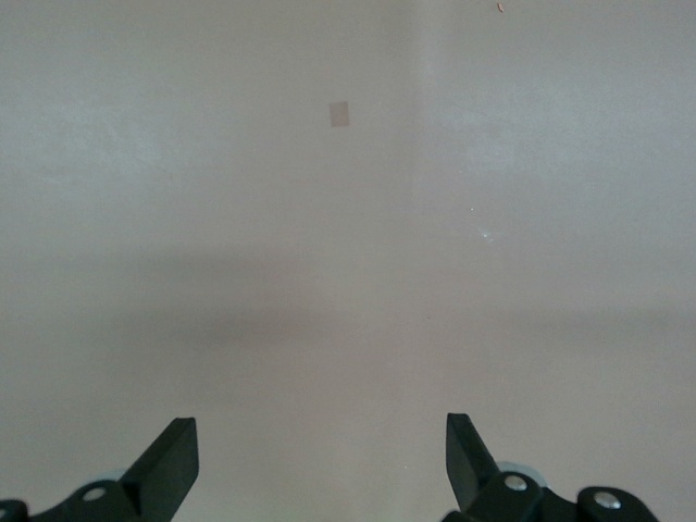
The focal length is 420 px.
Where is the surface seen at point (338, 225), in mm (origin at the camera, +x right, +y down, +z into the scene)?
(-17, -53, 562)

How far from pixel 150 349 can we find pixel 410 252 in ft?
1.291

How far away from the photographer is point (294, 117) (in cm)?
53.7

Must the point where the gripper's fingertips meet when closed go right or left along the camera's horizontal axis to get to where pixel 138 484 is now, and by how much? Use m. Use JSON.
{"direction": "left", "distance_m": 0.048}

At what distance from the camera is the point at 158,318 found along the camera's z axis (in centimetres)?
59.2

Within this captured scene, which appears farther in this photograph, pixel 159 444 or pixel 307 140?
pixel 307 140

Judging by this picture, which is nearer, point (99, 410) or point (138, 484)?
point (138, 484)

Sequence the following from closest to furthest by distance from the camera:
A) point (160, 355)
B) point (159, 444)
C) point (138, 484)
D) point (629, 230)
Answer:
1. point (138, 484)
2. point (159, 444)
3. point (629, 230)
4. point (160, 355)

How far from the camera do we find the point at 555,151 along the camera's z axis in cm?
53.7

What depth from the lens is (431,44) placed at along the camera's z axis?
0.517 meters

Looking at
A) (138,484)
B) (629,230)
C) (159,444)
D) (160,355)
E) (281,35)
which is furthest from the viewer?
(160,355)

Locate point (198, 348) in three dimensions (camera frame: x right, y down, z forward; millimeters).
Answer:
(-218, 118, 599)

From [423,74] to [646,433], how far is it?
59.6 cm

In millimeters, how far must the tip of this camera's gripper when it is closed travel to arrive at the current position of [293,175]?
432

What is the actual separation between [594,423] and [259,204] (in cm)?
56.9

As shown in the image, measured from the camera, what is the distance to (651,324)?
1.893 feet

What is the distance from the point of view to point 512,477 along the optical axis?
103 millimetres

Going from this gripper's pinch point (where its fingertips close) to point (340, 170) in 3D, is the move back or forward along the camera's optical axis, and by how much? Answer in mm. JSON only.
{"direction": "forward", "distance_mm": 384}

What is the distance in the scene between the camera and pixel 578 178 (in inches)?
21.37

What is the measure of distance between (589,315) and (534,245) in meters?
0.129

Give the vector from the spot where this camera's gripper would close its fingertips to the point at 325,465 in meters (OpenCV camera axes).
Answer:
(-0.028, 0.238, 0.466)

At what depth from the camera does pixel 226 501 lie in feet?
2.117

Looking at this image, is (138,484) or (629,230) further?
(629,230)

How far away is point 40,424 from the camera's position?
62.6cm

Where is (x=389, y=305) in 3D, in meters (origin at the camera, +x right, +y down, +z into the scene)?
(0.053, 0.054, 0.581)

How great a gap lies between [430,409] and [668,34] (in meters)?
0.567

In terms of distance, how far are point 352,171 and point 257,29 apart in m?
0.209
